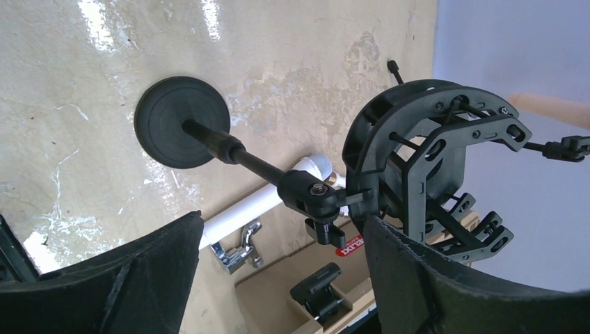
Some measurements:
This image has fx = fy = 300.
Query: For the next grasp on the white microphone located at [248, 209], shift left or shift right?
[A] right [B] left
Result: [B]
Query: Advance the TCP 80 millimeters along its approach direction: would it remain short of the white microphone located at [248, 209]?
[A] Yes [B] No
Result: [A]
